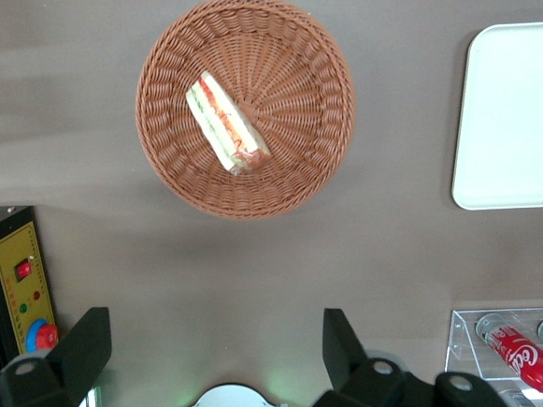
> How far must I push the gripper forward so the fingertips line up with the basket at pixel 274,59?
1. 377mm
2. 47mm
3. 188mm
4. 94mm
1.
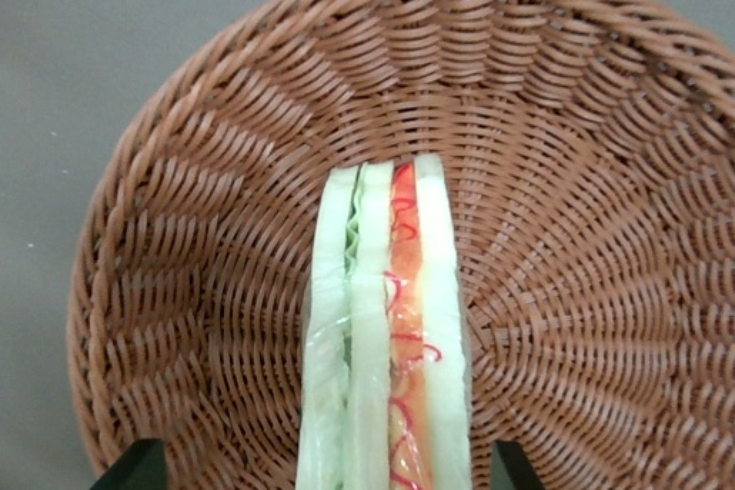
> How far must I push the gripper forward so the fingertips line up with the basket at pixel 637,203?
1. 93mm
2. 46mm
1.
